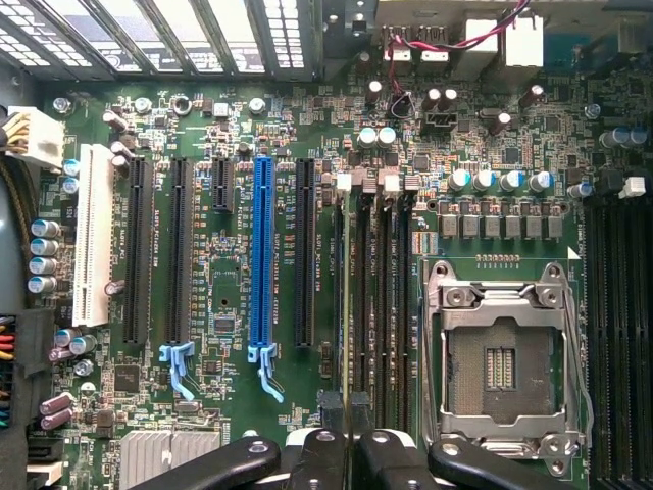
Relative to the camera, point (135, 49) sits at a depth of 7.1in.
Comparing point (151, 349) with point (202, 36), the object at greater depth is point (151, 349).
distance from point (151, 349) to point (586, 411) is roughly 8.5in
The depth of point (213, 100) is 8.1in.
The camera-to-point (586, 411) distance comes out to 7.6in.
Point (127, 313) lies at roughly 7.6in from the camera.
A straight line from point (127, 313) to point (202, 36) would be 5.2in long.
